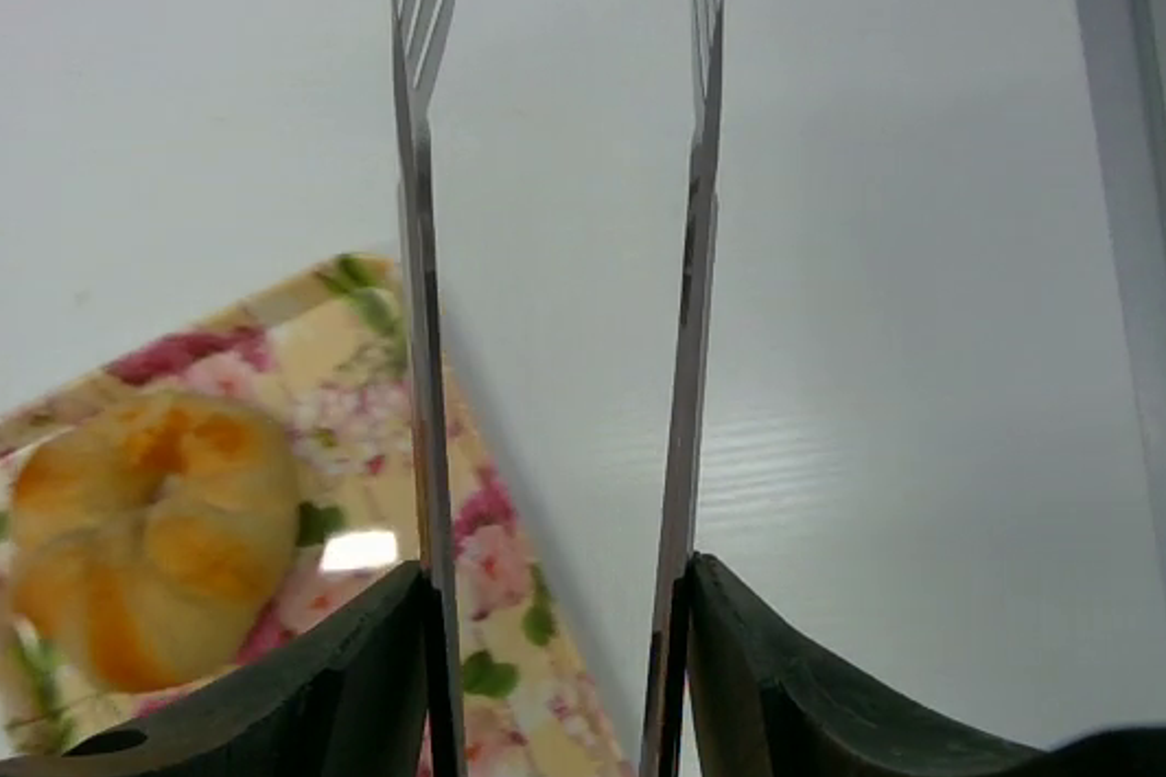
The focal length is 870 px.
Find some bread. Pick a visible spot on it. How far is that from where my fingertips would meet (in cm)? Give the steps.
Where the fingertips would meet: at (560, 573), depth ≈ 14.9 cm
Bread: at (156, 511), depth ≈ 30.0 cm
Ahead = object depth - fingertip depth = 30.0 - 14.9 = 15.1 cm
Right of the fingertips ≈ -14.6 cm
Down from the fingertips ≈ -0.2 cm
Distance = sqrt(ahead^2 + right^2 + down^2) = sqrt(15.1^2 + (-14.6)^2 + (-0.2)^2) = 21.0 cm
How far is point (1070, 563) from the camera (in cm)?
32.0
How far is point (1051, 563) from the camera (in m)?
0.320
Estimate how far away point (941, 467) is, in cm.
32.5
